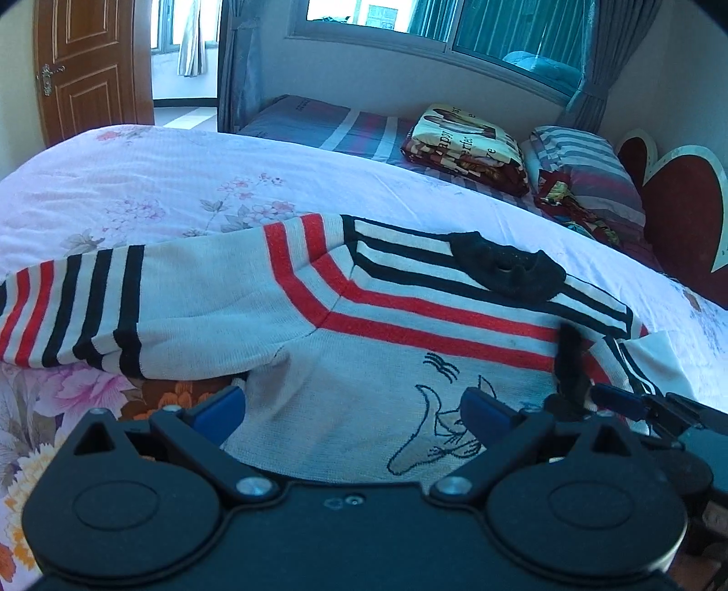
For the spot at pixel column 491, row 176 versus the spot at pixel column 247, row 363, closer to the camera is the spot at pixel column 247, row 363.
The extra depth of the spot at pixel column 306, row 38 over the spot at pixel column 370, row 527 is 1318 mm.
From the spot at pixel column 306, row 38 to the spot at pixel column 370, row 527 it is 1998 mm.
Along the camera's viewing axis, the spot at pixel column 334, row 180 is 441 mm out.
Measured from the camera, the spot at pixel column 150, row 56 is 1536 mm away.
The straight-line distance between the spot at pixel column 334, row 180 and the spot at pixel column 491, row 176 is 929 mm.
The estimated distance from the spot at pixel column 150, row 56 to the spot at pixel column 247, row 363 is 2615 mm.
